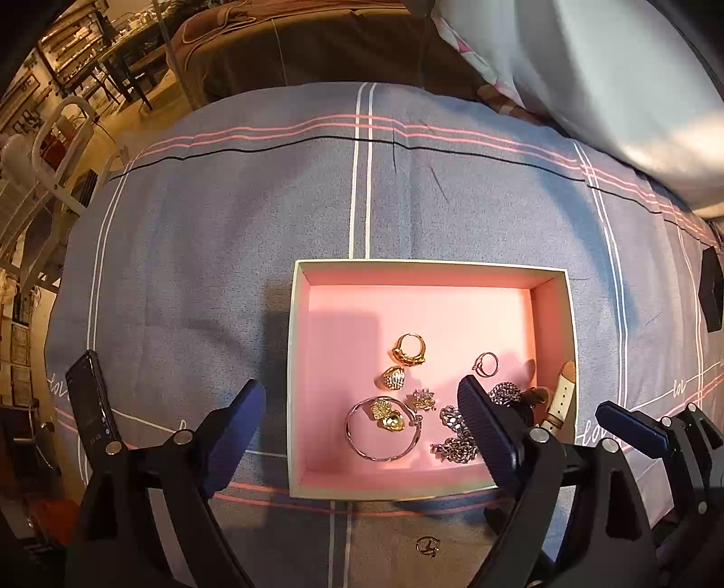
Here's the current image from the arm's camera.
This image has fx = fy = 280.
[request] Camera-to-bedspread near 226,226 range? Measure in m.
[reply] about 0.222 metres
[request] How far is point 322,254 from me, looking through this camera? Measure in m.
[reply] about 0.221 metres
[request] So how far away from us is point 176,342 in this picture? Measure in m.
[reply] about 0.202 metres
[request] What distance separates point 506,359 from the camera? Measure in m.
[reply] about 0.201 metres
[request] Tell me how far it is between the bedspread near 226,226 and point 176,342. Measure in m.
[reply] about 0.112 metres
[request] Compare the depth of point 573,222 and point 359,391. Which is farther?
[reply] point 573,222
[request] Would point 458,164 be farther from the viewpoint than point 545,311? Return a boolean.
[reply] true
